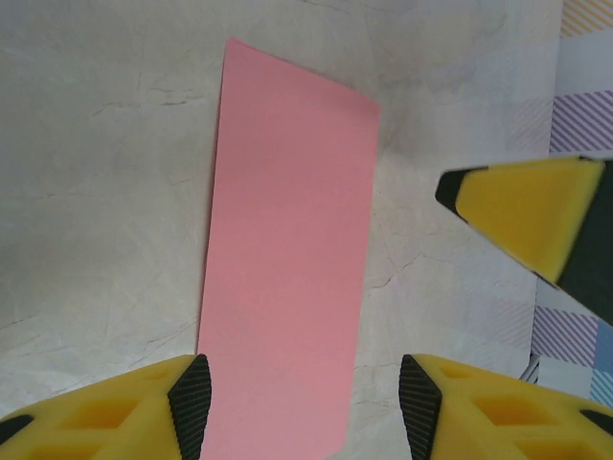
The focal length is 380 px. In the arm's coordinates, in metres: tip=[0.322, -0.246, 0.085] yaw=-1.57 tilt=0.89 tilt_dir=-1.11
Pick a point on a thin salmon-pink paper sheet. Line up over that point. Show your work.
Thin salmon-pink paper sheet: at (288, 260)
Going straight down, the gripper lands at: (167, 316)
Error right in the picture: about 0.061 m
Error up in the picture: about 0.012 m
Picture right, in the arm's axes = (cos(yaw), sin(yaw)) = (cos(-1.57), sin(-1.57)) = (0.001, -1.000)
Picture up, in the arm's axes = (-sin(yaw), cos(yaw)) = (1.000, 0.001)
Move = error right * picture right + error up * picture up = 0.061 * (0.001, -1.000) + 0.012 * (1.000, 0.001) = (0.012, -0.061) m
Target = tip + move = (0.322, -0.246) + (0.012, -0.061) = (0.334, -0.307) m
Distance to move = sqrt(0.012^2 + (-0.061)^2) = 0.062 m
Lined up already (within 0.02 m)? 0.062 >= 0.02, so no
